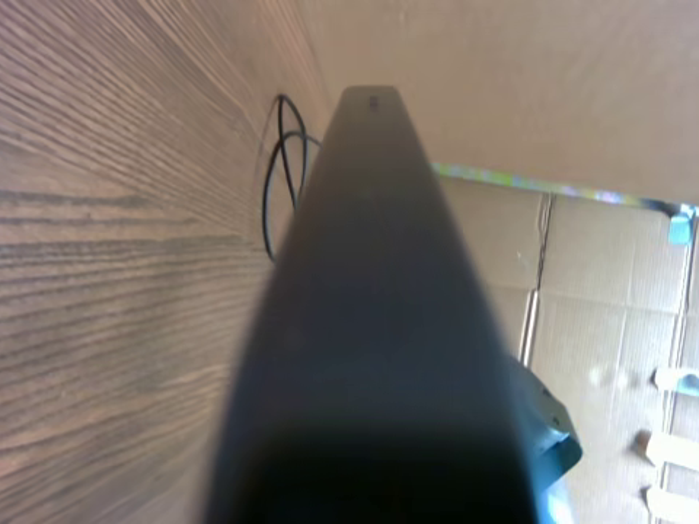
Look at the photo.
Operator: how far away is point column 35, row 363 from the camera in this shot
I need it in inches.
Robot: Roughly 8.5 in.
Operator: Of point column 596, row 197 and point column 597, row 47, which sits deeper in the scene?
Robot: Point column 596, row 197.
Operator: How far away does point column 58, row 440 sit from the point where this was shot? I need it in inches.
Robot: Roughly 9.4 in.
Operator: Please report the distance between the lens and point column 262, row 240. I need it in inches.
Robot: Roughly 20.1 in.
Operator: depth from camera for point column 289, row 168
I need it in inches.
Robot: Roughly 22.1 in.
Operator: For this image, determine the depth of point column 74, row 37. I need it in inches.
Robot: Roughly 8.1 in.
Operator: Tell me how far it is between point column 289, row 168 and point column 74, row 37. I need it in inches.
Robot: Roughly 14.1 in.
